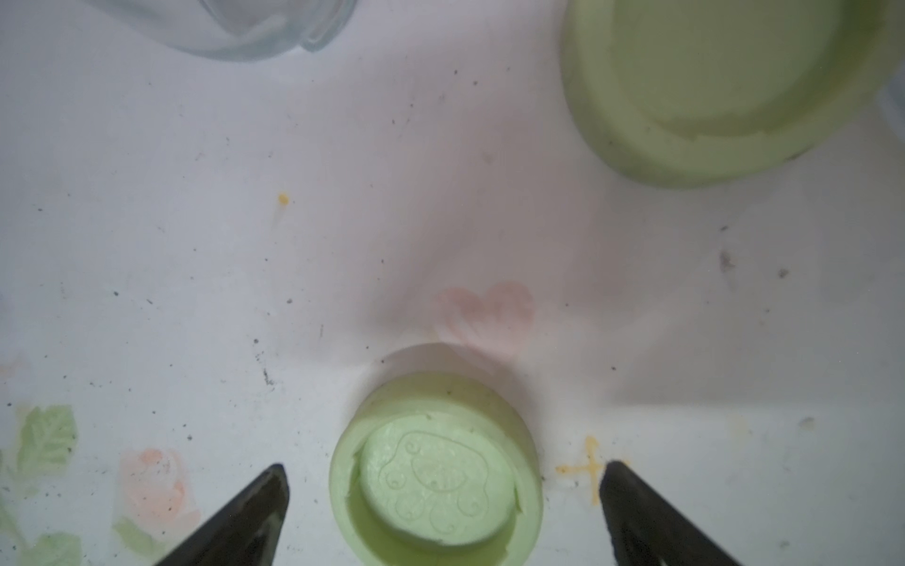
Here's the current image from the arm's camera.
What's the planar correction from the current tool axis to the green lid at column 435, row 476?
Left: 0.4cm, down: 2.6cm.
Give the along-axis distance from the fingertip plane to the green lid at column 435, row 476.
1.9cm.
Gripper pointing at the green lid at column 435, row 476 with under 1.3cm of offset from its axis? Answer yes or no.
No.
